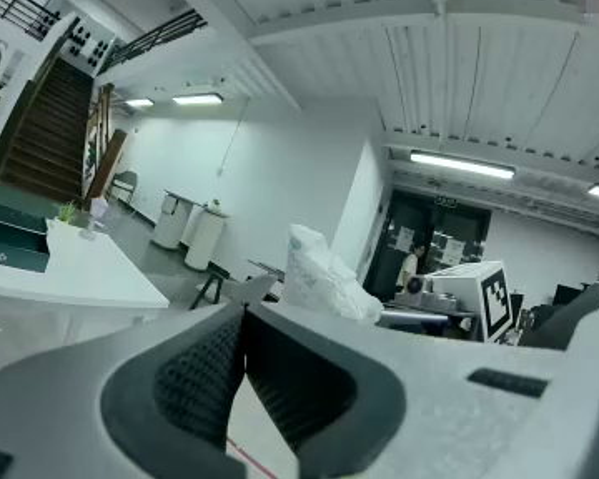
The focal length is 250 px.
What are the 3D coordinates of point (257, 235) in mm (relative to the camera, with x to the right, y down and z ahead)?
(-500, -42, 3001)

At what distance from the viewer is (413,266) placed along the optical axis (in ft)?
14.467

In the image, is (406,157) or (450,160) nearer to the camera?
(450,160)

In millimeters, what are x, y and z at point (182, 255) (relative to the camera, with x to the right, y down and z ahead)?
(-1595, 268, 3255)

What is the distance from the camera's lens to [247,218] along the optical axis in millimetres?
3098

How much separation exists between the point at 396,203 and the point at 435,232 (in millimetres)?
895

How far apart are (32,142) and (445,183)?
6.534 meters

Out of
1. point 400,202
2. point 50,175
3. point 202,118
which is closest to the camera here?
point 50,175

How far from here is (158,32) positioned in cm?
313.8

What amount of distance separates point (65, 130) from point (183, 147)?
2150 mm

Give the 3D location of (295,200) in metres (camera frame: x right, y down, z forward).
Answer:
(-0.039, -0.442, 2.877)

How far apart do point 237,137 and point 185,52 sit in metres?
1.404

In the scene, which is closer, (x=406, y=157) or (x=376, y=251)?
(x=406, y=157)

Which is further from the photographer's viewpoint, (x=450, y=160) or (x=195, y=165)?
(x=195, y=165)

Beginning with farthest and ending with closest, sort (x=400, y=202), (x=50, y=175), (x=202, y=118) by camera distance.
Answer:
(x=400, y=202)
(x=202, y=118)
(x=50, y=175)

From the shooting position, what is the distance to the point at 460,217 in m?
4.550

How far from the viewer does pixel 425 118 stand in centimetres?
268.4

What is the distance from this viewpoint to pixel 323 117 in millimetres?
2850

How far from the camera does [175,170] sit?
12.445 feet

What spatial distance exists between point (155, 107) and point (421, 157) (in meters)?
5.288

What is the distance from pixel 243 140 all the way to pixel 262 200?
1008 millimetres

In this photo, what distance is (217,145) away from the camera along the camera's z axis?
11.476 ft

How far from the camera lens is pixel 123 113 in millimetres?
4313
